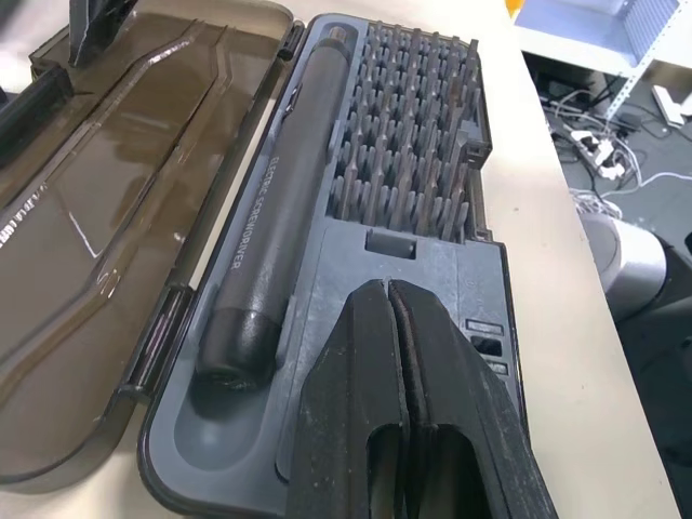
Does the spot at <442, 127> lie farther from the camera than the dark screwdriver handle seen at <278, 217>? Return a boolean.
True
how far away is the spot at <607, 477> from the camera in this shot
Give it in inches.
~4.0 inches.
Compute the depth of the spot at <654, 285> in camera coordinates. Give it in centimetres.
~28.4 centimetres.
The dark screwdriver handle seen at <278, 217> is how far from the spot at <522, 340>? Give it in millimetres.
~78 millimetres.
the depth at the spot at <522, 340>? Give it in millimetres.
~116 millimetres.
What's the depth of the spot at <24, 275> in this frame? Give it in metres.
~0.104 metres.
